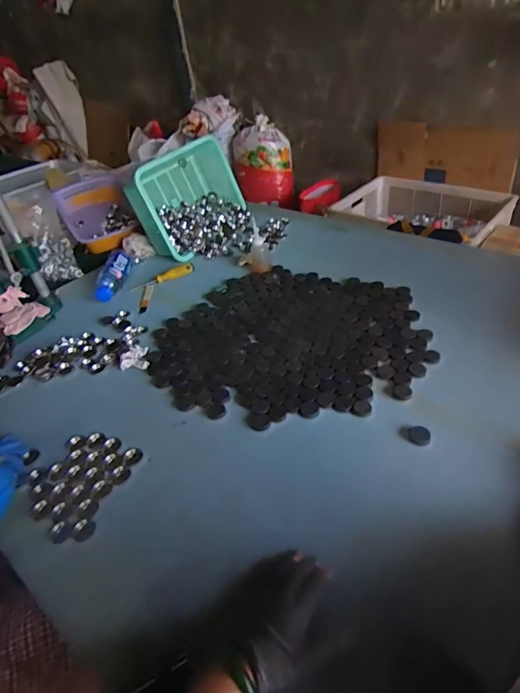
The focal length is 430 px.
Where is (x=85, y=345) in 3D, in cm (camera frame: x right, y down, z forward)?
(-42.2, -0.5, 105.2)

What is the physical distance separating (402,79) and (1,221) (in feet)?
6.397

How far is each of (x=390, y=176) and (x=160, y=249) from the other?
5.196 ft

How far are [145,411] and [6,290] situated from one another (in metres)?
0.531

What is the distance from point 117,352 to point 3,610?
19.62 inches

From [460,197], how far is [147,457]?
6.832ft

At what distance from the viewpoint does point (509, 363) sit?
79.8 cm

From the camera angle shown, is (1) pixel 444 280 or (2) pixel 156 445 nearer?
(2) pixel 156 445

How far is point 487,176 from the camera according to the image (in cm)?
203.9

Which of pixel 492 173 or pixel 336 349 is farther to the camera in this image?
pixel 492 173

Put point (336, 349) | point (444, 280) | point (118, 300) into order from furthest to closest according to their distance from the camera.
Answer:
point (118, 300) → point (444, 280) → point (336, 349)

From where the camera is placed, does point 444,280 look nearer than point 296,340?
No

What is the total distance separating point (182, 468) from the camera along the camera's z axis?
74.0 centimetres

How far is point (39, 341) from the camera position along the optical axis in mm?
1116

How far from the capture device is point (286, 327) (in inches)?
38.61

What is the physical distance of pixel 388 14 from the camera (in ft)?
6.178

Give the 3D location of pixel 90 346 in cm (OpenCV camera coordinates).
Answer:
(-40.7, -0.1, 104.8)

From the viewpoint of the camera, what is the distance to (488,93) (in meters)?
1.857

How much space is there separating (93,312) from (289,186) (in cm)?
192.8

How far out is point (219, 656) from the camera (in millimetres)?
476

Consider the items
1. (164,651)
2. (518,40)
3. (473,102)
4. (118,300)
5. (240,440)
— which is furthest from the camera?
(473,102)

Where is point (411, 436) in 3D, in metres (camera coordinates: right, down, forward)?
(0.256, 0.151, 0.717)

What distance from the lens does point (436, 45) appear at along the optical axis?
6.074 ft
